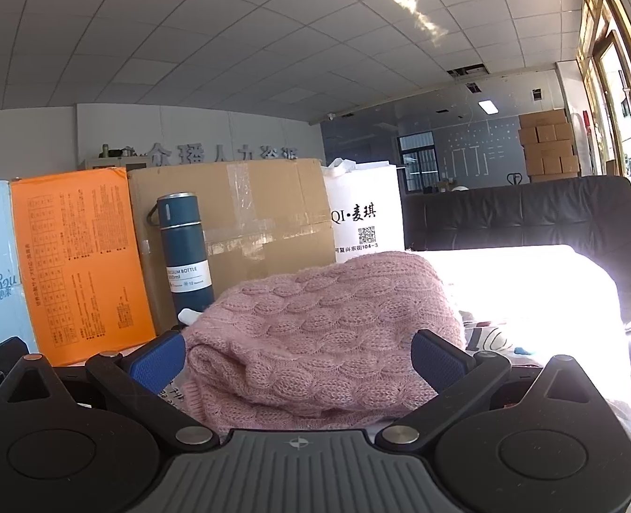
Q1. For the log: distance between point (x=320, y=115) and point (x=510, y=178)? Give it in centimetres.
A1. 347

Q2. Estimate the distance between the camera and point (x=276, y=136). Give it in centimetres.
A2. 531

Q3. the depth at point (x=299, y=493)? Give it in centimetres.
A3. 5

Q4. Point (x=301, y=2) is how far from point (x=568, y=73)? Give it in centimetres.
A4. 365

Q5. Along the viewing direction, how far away is point (x=301, y=2)? Give it in centimetres.
A5. 225

Q6. Point (x=346, y=149) is how far from the camera? Give it in centimetres.
A6. 603

Q7. Judging by depth only, is point (x=568, y=73) nearer to the viewer than point (x=320, y=115)? Return a boolean.
A7. true

Q8. Please tell me the depth of point (x=510, y=178) as seen from the camera. Give it in centimetres.
A8. 531

